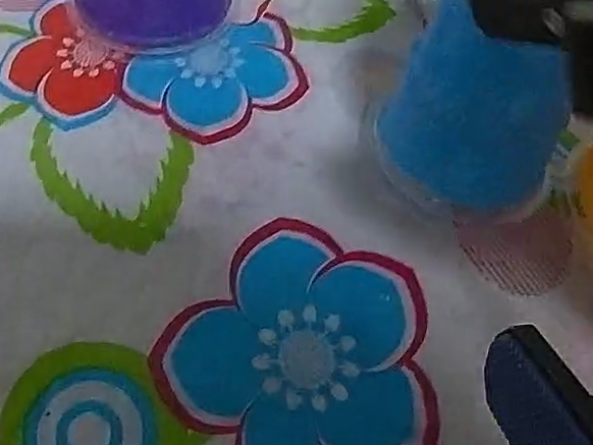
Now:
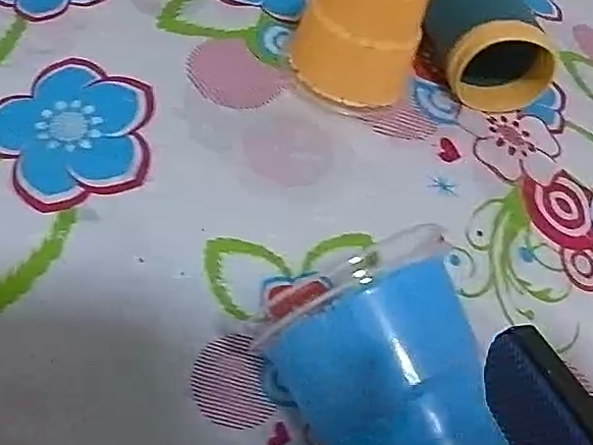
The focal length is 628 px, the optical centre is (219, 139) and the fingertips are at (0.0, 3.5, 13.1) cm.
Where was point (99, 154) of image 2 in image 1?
[363, 409]
